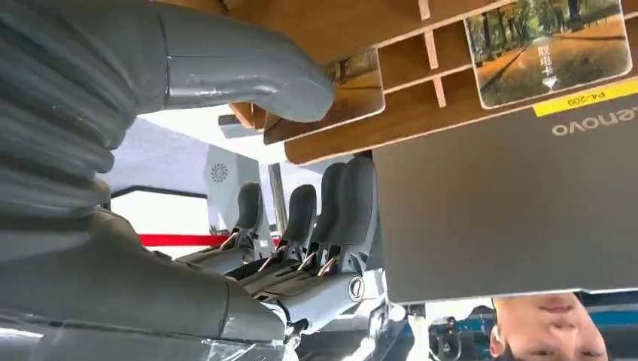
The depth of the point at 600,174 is twenty-three centimetres.
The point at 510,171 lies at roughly twenty-five centimetres from the camera.
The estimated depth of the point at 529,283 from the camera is twenty-two centimetres.
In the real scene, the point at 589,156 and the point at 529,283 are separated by ten centimetres, point to point.
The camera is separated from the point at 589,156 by twenty-four centimetres.
